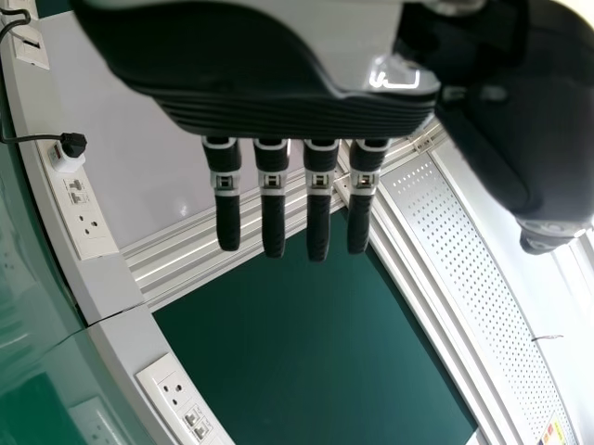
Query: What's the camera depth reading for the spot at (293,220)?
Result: Approximately 64.4 centimetres.
